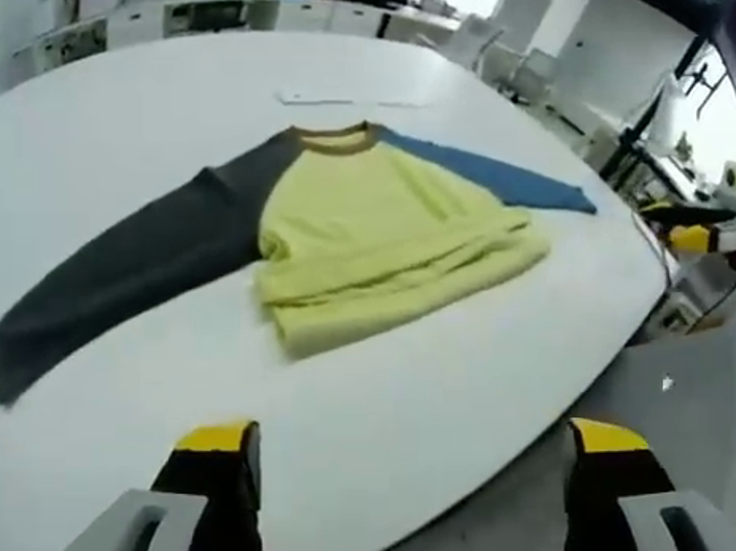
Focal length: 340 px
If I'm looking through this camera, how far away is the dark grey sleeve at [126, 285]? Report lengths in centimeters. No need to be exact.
Approx. 23 centimeters
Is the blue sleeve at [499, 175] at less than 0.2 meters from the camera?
No
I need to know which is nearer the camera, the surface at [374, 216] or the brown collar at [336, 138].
The surface at [374, 216]
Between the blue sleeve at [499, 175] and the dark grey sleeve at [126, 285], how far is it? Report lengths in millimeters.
Approx. 529 millimeters
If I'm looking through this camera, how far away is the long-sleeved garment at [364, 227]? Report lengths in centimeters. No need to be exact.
Approx. 34 centimeters
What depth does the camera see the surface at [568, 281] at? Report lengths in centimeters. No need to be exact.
Approx. 38 centimeters
